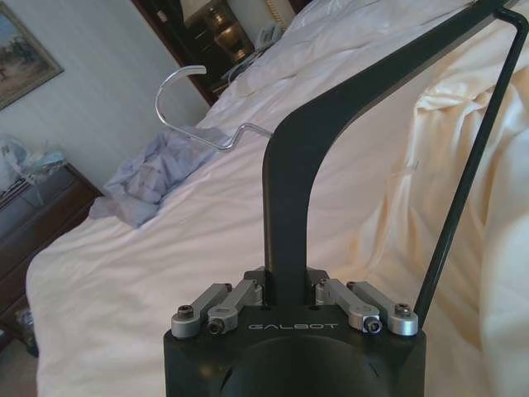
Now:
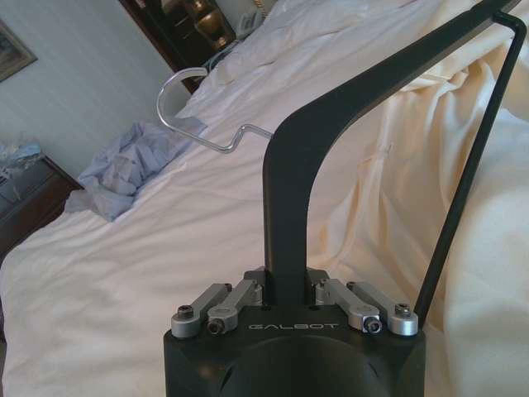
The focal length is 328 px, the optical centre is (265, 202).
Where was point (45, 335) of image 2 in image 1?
[78, 336]
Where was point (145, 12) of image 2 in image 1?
[167, 26]
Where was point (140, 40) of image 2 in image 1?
[161, 53]
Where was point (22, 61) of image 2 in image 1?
[50, 73]
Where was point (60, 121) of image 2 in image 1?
[83, 130]
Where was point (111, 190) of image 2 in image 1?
[137, 198]
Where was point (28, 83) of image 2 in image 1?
[55, 94]
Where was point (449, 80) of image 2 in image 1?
[473, 100]
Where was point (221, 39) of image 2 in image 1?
[240, 51]
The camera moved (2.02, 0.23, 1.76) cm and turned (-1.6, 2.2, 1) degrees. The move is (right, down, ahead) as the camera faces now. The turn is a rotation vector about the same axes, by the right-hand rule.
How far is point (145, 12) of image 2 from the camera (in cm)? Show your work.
Match in image 1: (167, 26)
Lens distortion: small
Corrected for the turn = (167, 26) rotated by (1.6, -2.2, -1) degrees = (148, 14)
Shift in x = 148 − 145 = 3 px, too small to triangulate
Depth ≈ 301.4 cm
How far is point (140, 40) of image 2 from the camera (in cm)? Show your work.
Match in image 1: (161, 53)
Lens distortion: small
Corrected for the turn = (161, 53) rotated by (1.6, -2.2, -1) degrees = (143, 42)
Shift in x = 143 − 140 = 3 px, too small to triangulate
Depth ≈ 314.0 cm
